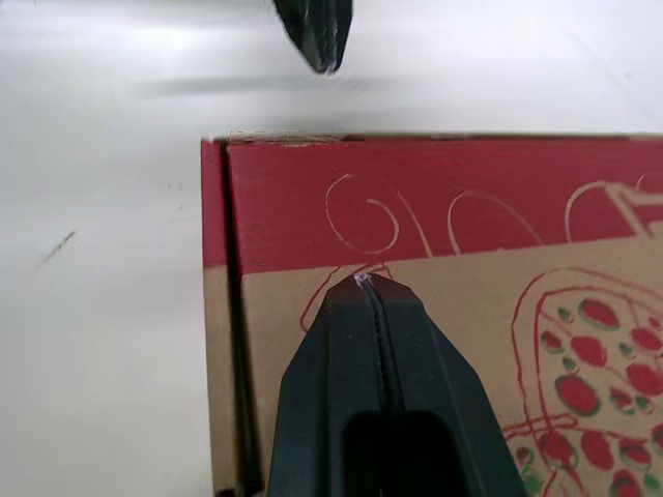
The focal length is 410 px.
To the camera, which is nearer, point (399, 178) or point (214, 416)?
point (214, 416)

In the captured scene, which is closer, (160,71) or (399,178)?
(399,178)

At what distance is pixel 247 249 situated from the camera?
106 mm

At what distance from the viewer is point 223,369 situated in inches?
3.61

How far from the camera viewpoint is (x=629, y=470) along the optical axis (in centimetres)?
9.8

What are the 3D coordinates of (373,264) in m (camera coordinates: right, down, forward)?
(0.011, 0.004, 0.112)

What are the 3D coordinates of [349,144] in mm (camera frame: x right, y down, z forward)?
(6, -35, 133)

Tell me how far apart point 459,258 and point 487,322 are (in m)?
0.02

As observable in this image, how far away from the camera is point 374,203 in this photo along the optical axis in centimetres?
12.3

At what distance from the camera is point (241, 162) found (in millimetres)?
121

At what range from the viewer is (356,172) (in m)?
0.13

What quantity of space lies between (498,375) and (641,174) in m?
0.11

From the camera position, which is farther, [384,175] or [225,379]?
[384,175]

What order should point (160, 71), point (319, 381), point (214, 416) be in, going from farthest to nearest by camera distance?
point (160, 71) → point (214, 416) → point (319, 381)

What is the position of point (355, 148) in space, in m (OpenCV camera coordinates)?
(0.008, -0.033, 0.133)

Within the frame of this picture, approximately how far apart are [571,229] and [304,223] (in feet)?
0.29

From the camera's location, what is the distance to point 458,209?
0.13 meters

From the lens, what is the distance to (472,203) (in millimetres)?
130

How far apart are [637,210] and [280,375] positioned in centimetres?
14.0

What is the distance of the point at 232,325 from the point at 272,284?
1.4 cm

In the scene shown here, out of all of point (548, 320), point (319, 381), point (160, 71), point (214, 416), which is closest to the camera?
point (319, 381)

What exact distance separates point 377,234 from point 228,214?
4.3 cm

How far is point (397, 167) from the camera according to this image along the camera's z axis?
0.434ft
